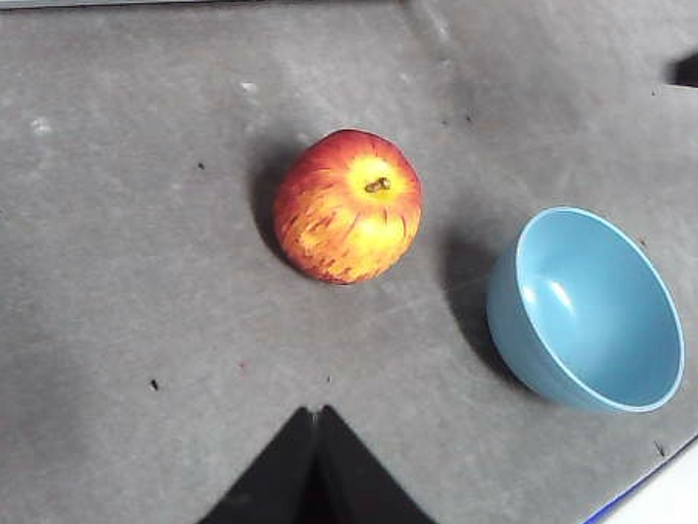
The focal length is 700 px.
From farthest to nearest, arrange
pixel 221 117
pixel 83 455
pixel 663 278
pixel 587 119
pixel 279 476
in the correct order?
pixel 587 119, pixel 663 278, pixel 221 117, pixel 83 455, pixel 279 476

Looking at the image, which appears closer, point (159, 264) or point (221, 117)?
point (159, 264)

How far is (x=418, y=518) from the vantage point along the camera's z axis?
0.082 metres

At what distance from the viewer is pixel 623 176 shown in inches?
22.60

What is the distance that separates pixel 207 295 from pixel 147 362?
0.153 ft

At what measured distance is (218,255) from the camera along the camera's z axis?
0.353 meters

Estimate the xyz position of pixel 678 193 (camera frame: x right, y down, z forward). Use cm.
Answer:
(27.6, -5.8, 60.4)

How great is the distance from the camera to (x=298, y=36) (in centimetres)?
45.4

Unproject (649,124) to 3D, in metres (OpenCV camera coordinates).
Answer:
(0.264, -0.122, 0.632)

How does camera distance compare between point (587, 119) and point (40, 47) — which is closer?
point (40, 47)

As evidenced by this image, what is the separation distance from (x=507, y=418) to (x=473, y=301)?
0.072 m

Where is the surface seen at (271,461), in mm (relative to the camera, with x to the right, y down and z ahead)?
(-11, 28, 99)

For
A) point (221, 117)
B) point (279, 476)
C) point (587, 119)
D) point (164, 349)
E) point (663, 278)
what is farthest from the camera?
point (587, 119)

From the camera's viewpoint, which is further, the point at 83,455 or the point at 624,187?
the point at 624,187

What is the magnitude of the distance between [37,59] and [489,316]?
279 mm

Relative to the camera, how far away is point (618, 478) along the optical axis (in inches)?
16.71

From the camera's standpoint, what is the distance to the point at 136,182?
0.348 m

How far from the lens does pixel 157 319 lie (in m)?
0.322

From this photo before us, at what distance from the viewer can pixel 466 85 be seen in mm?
523

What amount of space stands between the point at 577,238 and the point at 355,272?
162 mm

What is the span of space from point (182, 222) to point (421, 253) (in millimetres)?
149

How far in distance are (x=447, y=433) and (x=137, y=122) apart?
0.763 feet

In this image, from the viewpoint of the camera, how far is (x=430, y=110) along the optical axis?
48.9 cm
